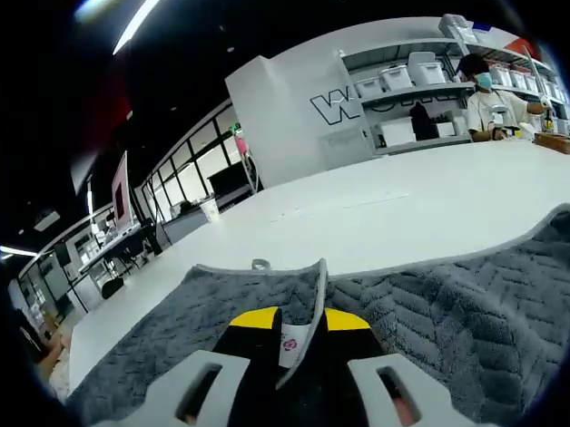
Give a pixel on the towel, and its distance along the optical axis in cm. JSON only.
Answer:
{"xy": [448, 303], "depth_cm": 7.6}

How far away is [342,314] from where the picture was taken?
0.092m

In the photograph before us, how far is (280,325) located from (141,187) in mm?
6256

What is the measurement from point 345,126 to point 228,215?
86.52 inches

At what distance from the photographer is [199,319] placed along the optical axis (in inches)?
5.91

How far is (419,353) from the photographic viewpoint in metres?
0.061

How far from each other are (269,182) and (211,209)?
2098 mm

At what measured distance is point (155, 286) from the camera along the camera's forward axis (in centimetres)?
30.0

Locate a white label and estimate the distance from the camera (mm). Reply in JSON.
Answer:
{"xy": [291, 344], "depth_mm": 91}

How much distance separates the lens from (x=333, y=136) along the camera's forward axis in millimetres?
2380

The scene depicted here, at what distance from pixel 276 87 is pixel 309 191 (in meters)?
2.357

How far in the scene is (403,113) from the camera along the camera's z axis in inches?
73.61

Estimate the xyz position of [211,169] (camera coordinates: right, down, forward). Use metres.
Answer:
(-1.659, -0.994, 4.059)

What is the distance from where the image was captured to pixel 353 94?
5.091 feet

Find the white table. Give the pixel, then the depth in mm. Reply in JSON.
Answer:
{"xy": [376, 213], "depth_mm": 261}

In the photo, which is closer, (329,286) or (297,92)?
(329,286)

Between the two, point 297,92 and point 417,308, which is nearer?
point 417,308

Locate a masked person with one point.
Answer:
[492,104]

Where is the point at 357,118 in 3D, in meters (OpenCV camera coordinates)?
(0.928, -1.274, 2.185)

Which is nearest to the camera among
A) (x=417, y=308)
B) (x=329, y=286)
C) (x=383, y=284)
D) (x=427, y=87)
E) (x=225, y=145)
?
(x=417, y=308)

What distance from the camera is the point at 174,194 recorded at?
4838 millimetres
